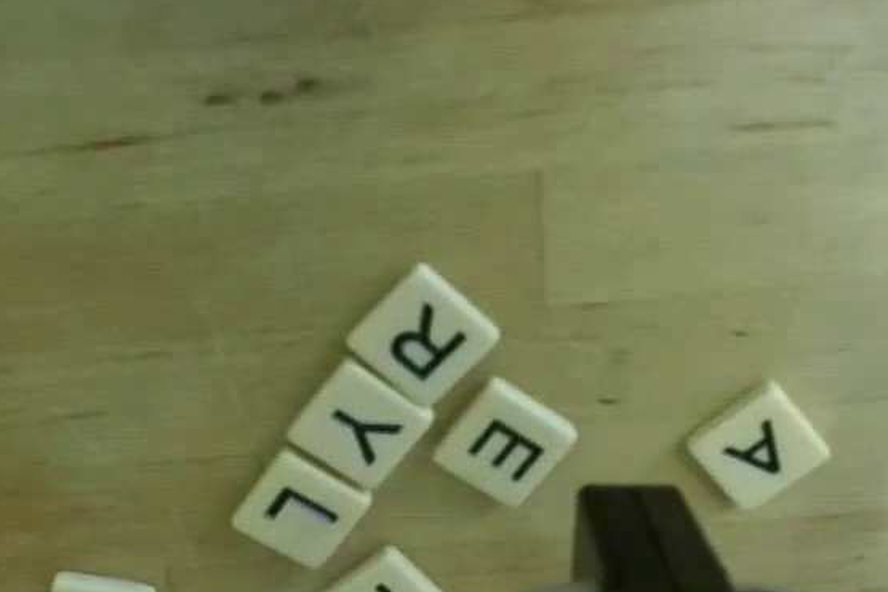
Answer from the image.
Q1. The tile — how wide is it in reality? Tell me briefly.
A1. It's about 2.0cm across.

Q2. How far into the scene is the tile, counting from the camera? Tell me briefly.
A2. Close to 20.8cm.

